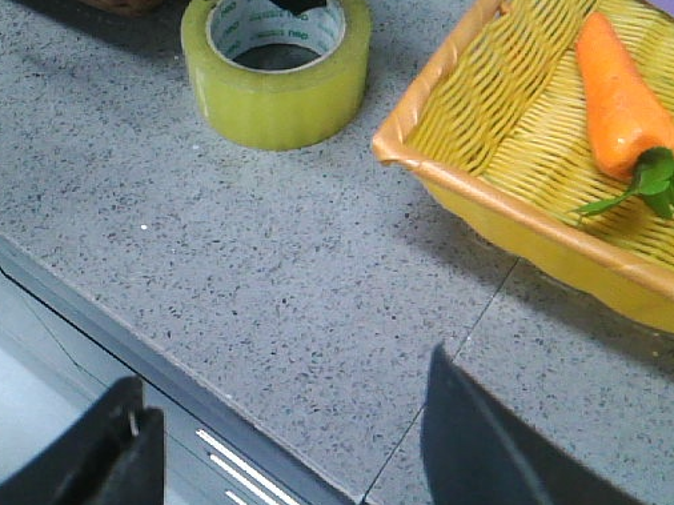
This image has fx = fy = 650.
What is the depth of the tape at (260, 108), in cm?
37.0
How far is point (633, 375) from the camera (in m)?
0.313
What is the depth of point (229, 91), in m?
0.364
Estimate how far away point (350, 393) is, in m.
0.312
